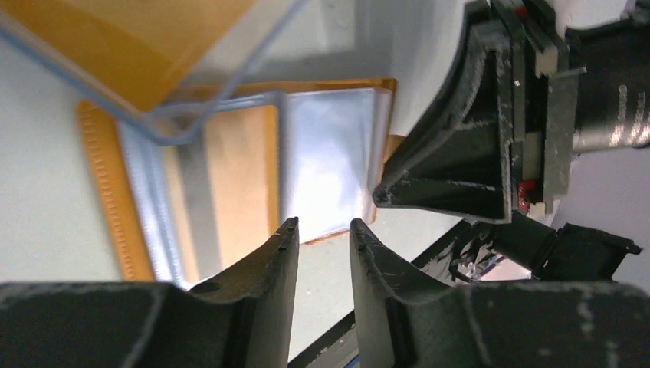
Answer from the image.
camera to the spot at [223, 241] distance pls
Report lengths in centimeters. 18.2 cm
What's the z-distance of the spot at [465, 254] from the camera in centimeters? 41.2 cm
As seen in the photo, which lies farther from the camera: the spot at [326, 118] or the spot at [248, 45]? The spot at [326, 118]
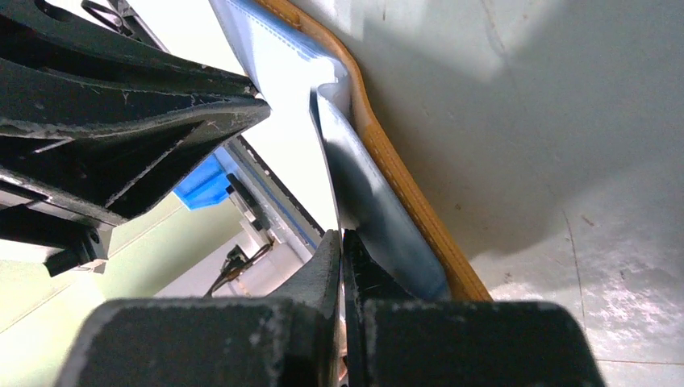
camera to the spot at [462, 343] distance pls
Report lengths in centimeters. 3.2 cm
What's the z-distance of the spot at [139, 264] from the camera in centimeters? 172.6 cm
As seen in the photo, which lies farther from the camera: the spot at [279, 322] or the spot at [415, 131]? The spot at [415, 131]
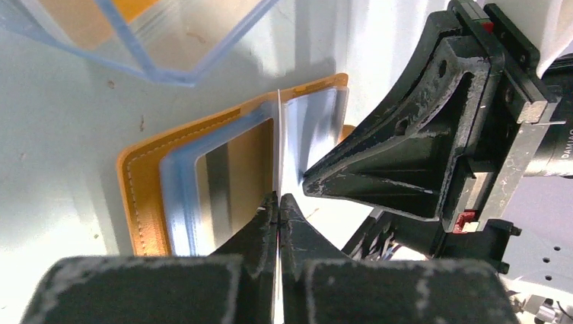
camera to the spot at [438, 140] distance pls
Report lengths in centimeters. 16.0 cm
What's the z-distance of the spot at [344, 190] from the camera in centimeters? 19.9 cm
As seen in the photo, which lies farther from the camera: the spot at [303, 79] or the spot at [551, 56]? The spot at [303, 79]
